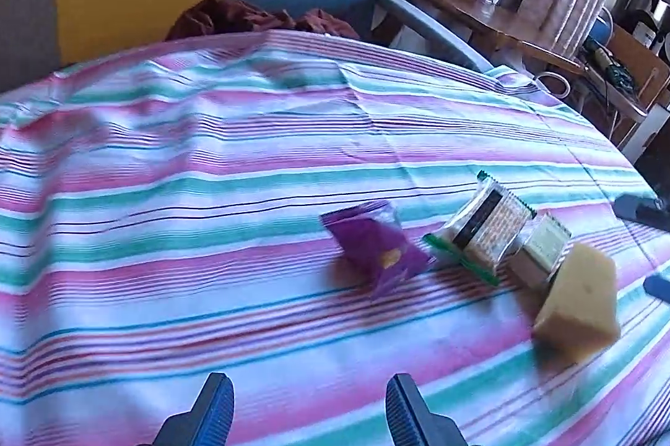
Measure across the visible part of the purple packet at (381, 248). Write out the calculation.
True span ≈ 5.2 cm
Edges: (354, 207), (403, 280)
Span in pixels = √((403 − 354)² + (280 − 207)²) = 88 px
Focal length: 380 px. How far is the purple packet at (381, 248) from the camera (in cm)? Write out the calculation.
Depth = focal length × true span / span in pixels = 380 × 5.2 / 88 = 22.5 cm
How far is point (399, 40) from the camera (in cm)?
110.7
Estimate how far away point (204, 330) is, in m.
0.192
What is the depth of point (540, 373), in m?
0.217
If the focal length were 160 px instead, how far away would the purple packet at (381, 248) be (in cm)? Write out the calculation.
Depth = focal length × true span / span in pixels = 160 × 5.2 / 88 = 9.5 cm
